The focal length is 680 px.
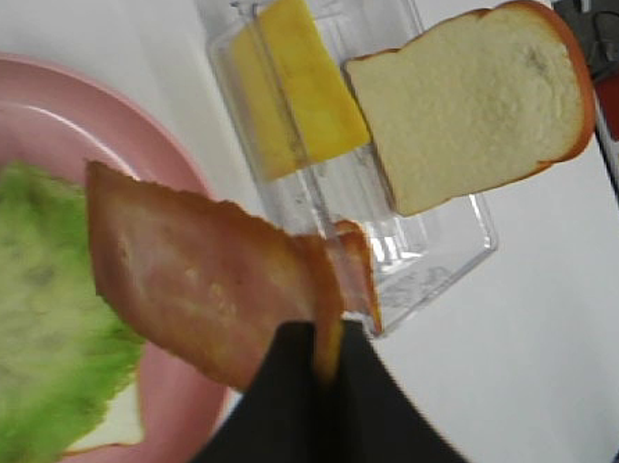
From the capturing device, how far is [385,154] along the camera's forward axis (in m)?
0.431

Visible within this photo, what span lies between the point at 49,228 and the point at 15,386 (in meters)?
0.059

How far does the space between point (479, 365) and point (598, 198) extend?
9.93 inches

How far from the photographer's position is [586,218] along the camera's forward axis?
24.73 inches

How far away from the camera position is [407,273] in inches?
16.95

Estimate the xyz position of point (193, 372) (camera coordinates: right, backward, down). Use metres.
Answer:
(-0.053, -0.316, 0.064)

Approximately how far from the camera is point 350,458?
80 millimetres

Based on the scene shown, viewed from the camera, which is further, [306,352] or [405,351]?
[405,351]

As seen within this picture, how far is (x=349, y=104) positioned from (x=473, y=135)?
0.370ft

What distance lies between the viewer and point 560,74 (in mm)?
357

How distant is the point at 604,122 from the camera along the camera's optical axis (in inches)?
79.79

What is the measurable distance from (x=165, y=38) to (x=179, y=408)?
185mm

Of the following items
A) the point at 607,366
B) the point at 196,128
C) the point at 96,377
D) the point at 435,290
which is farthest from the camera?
the point at 607,366

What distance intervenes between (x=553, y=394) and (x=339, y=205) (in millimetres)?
262

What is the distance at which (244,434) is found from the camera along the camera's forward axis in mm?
83

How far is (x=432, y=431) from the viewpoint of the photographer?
0.276 ft

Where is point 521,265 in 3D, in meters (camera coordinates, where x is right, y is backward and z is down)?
(0.168, -0.546, 0.027)

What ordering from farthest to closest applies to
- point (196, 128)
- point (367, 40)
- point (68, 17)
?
1. point (367, 40)
2. point (196, 128)
3. point (68, 17)

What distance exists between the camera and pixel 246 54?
13.72 inches

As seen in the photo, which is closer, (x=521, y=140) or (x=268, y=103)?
(x=268, y=103)

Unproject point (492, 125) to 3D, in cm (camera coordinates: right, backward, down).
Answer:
(10.3, -38.4, -6.0)

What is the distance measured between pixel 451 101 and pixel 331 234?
116 mm

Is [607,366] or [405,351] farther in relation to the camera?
[607,366]
